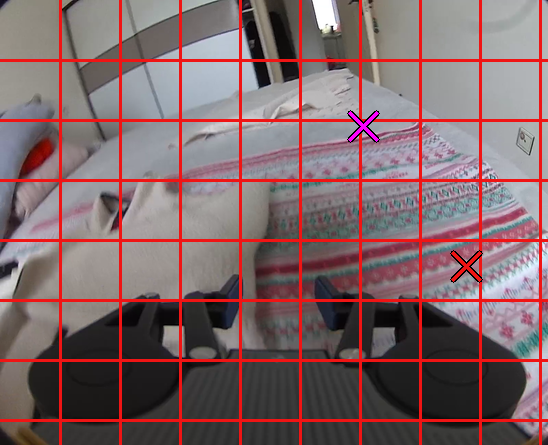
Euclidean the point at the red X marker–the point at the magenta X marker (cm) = 40.3
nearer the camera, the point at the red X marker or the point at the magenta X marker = point at the red X marker
